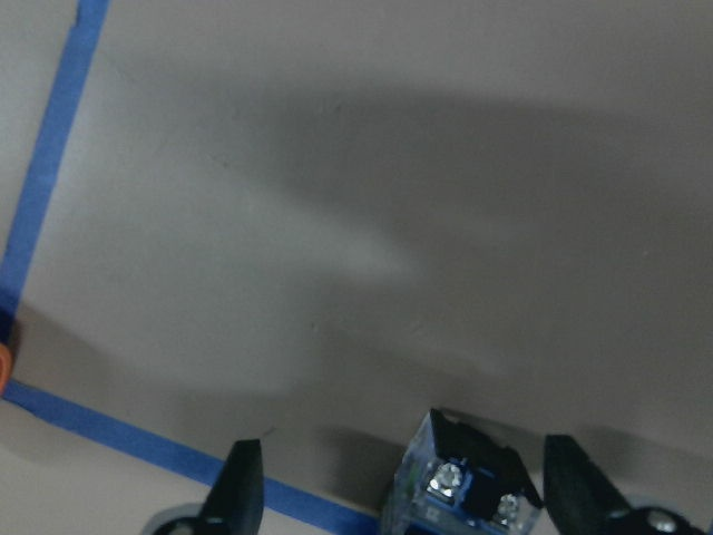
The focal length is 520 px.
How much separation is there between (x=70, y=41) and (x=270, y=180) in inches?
3.00

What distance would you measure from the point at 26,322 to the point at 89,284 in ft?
0.09

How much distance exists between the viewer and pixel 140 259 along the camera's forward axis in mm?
167

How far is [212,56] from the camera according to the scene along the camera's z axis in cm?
16.0

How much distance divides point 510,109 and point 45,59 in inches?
5.73

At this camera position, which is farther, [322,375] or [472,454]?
[322,375]

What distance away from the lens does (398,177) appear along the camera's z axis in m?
0.16

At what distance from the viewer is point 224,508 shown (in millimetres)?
111

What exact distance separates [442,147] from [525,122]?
2.5 centimetres

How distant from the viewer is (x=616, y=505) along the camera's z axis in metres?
0.11

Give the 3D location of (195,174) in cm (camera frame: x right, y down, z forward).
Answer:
(-5.3, -3.0, 16.2)

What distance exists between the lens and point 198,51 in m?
0.16

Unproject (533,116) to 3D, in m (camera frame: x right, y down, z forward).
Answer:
(0.049, -0.045, 0.153)

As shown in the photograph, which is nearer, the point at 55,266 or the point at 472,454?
the point at 472,454

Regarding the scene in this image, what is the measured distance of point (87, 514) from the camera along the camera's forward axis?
18.0 centimetres

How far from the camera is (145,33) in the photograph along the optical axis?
0.16 metres

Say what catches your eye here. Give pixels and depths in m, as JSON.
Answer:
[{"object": "button", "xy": [462, 485], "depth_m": 0.136}]
